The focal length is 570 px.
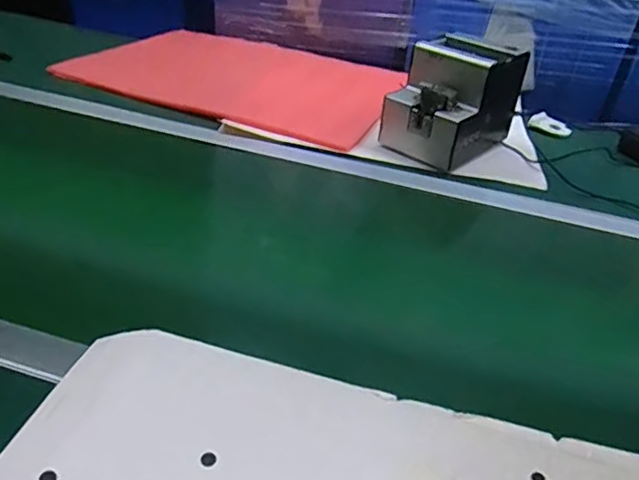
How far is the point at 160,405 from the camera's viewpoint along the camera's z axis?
1.388 feet

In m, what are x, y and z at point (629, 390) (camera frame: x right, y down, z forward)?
(0.581, 0.282, 1.076)

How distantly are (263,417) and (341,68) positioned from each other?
823 mm

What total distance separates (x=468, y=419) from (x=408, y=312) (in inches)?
32.39

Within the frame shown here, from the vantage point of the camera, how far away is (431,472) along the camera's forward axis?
0.40 meters

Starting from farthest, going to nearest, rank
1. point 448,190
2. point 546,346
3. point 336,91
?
point 546,346
point 336,91
point 448,190

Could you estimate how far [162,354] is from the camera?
458 millimetres

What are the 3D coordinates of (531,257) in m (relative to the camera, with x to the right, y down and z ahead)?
(0.439, 0.037, 1.187)

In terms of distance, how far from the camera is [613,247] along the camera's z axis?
1.11m

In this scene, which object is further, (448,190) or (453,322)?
(453,322)

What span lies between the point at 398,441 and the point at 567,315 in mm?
860

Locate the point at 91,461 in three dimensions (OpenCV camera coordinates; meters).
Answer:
(-0.153, 0.148, 0.385)

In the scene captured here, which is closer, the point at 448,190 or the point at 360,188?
the point at 448,190

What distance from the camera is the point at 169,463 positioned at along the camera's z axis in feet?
1.28

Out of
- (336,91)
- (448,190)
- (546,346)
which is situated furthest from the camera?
(546,346)

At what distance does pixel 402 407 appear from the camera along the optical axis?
0.45m

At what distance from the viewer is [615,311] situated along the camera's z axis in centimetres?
110.7

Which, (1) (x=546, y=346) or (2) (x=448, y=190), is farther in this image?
(1) (x=546, y=346)

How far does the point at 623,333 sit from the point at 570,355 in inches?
4.23

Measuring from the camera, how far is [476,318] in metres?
1.23

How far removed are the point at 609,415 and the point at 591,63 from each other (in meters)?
0.67

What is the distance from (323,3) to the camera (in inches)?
45.58

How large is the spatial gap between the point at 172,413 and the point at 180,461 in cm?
3.8
